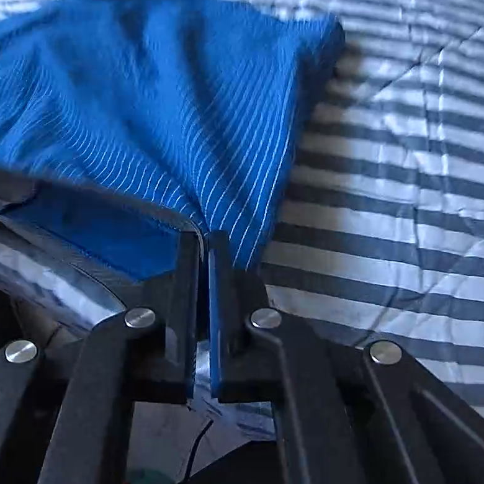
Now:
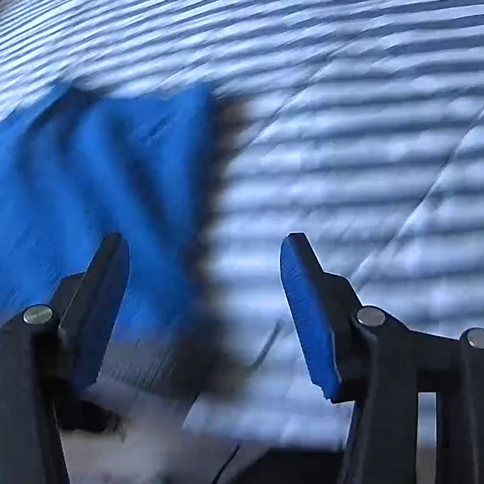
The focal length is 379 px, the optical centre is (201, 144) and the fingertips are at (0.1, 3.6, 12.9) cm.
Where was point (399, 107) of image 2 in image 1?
out of view
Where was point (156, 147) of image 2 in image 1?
[256, 71]
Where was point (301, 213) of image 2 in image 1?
[421, 180]
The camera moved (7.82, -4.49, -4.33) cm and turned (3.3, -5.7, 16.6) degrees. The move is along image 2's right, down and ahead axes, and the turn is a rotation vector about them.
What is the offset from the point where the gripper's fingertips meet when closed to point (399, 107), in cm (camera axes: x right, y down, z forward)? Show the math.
Match in image 1: out of view, so can't triangulate
Depth by eye ≈ 21.1 cm
Right of the camera ≈ 12.3 cm
Down from the camera ≈ -2.3 cm
Offset = (right, down, depth) − fingertips = (12.3, -2.3, 21.1) − (0.1, 3.6, 12.9) = (12.2, -5.9, 8.2) cm
Would closing now pinch that exact spot? no
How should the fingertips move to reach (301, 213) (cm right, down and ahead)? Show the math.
Match in image 1: (421, 180)
Lens distortion: too large to triangulate
Depth by eye ≈ 20.6 cm
Right of the camera ≈ 5.6 cm
Down from the camera ≈ 3.9 cm
Offset = (right, down, depth) − fingertips = (5.6, 3.9, 20.6) − (0.1, 3.6, 12.9) = (5.5, 0.3, 7.7) cm
Would closing now pinch that exact spot? no
